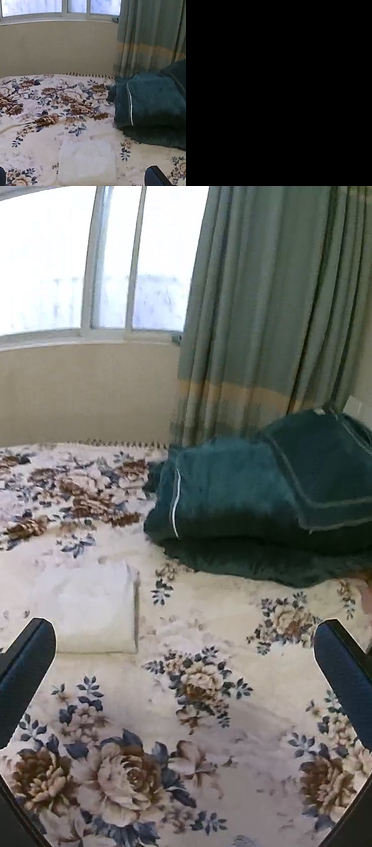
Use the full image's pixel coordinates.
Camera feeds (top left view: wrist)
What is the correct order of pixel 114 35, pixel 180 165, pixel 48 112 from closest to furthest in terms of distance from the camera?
pixel 180 165 → pixel 48 112 → pixel 114 35

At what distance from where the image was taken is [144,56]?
5.142 feet

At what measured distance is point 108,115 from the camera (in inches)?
41.70

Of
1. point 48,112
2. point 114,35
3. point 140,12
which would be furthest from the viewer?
point 114,35

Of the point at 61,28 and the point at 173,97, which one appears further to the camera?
the point at 61,28

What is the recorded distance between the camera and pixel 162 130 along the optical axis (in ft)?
2.83

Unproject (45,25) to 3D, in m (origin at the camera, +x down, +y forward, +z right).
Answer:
(-0.663, 1.507, -0.436)

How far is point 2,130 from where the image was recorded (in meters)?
0.87

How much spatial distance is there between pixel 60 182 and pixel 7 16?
1.79m

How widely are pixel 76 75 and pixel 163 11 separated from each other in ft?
3.36

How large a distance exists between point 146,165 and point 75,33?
4.198 feet

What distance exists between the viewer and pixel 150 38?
58.01 inches

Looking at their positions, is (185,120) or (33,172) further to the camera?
(185,120)

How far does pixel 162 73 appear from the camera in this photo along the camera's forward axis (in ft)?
3.98

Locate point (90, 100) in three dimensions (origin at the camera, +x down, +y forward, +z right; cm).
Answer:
(5.4, 117.2, -2.0)

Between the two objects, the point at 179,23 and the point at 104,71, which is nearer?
the point at 179,23

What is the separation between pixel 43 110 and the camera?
1.06 m

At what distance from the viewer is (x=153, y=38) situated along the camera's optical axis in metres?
1.46

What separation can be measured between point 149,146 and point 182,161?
0.22 meters

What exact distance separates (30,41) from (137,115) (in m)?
1.29

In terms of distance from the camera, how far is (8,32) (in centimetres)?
152.9

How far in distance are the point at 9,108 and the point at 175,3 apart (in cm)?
164.1

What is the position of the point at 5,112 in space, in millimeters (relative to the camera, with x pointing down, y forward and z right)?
(115, 1010, -575)
